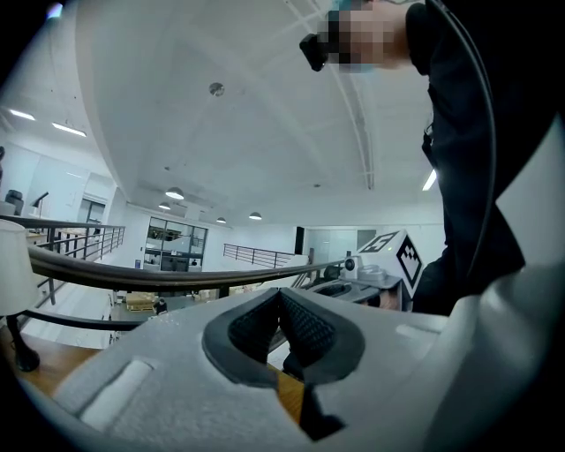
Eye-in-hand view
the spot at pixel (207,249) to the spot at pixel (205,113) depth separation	4.78 meters
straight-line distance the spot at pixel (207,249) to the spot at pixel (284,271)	7.16 meters
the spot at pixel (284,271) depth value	1.07 meters
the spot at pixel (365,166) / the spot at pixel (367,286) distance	3.91 meters
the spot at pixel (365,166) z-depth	2.99 meters
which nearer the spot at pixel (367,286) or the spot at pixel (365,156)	The spot at pixel (367,286)
